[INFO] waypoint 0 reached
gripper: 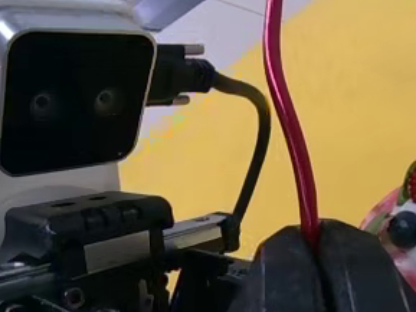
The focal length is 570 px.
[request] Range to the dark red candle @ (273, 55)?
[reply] Roughly 128 mm from the viewpoint.
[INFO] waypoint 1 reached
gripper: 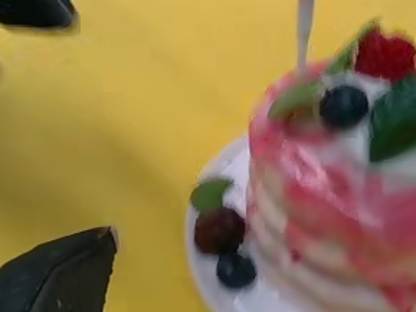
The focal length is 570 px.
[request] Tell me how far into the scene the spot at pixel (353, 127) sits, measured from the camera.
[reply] I'd say 161 mm.
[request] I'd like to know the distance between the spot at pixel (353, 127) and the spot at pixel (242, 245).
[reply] That's roughly 66 mm.
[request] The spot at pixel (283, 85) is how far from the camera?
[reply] I'd say 190 mm.
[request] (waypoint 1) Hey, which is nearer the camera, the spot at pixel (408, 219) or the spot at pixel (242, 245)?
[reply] That would be the spot at pixel (408, 219).
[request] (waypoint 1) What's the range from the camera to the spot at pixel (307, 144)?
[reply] 167 mm or so.
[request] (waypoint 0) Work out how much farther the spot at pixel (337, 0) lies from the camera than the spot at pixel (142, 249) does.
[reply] My estimate is 411 mm.
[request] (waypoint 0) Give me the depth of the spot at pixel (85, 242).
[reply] That's 141 mm.
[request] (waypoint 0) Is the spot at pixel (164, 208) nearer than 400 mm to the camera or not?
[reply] Yes
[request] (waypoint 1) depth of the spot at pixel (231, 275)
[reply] It's roughly 198 mm from the lens.
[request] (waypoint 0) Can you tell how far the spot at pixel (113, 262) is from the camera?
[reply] Maybe 147 mm.
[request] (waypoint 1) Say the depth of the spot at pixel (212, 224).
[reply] The spot at pixel (212, 224) sits about 205 mm away.
